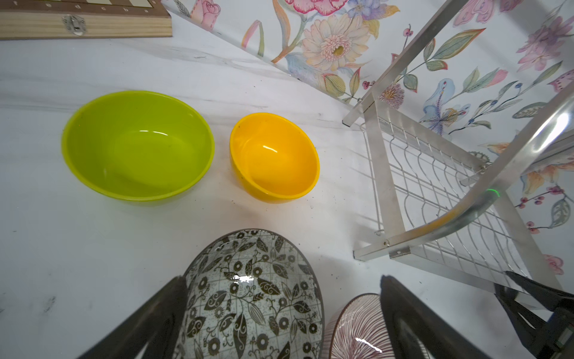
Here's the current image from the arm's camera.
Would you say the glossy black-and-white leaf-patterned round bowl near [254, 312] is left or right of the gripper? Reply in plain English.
Relative to the gripper, the glossy black-and-white leaf-patterned round bowl near [254, 312] is on the left.
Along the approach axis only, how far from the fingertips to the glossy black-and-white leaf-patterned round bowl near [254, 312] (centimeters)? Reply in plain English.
Ignoring sideways offset, the glossy black-and-white leaf-patterned round bowl near [254, 312] is ahead of the fingertips along the gripper's pointing direction by 5.6 centimeters.
